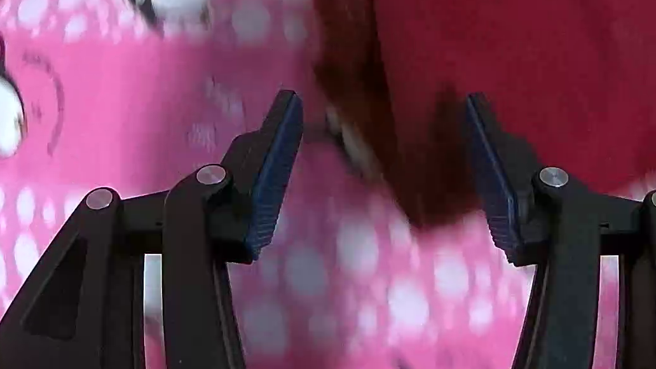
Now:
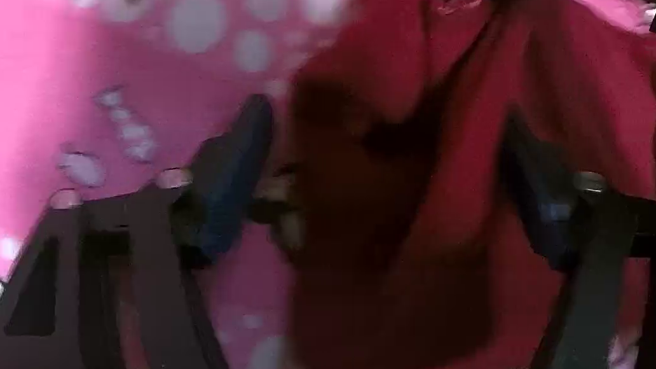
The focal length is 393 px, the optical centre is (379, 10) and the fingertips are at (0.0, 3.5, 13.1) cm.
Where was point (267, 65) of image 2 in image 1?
[307, 37]
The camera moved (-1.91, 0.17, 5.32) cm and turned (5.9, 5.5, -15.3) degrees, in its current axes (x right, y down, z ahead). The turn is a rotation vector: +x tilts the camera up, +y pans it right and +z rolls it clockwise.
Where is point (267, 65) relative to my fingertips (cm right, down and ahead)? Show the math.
In image 1: (307, 37)
Lens distortion: too large to triangulate
Depth ≈ 12.8 cm
Right of the camera ≈ -3.8 cm
Down from the camera ≈ 1.9 cm
Offset = (right, down, depth) - fingertips = (-3.8, 1.9, 12.8) - (0.0, 3.5, 13.1) = (-3.8, -1.6, -0.3) cm
Between the fingers? maybe
